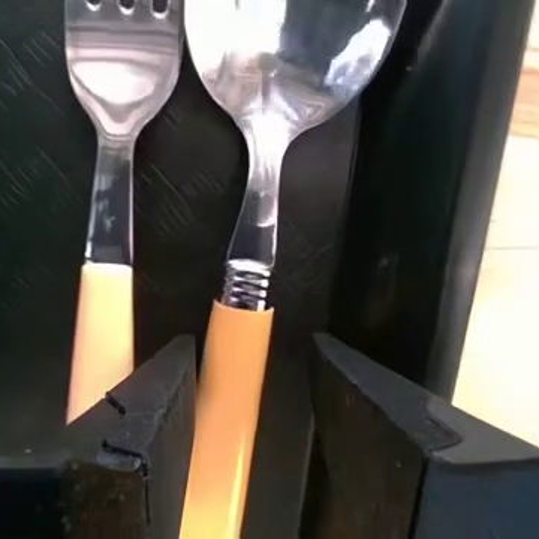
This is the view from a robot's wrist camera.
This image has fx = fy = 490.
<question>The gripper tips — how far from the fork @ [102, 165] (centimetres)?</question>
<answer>5.2</answer>
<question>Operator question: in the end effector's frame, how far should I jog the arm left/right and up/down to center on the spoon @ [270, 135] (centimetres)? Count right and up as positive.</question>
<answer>(0.2, 4.7)</answer>
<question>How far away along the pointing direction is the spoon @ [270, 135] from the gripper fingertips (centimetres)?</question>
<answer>0.7</answer>
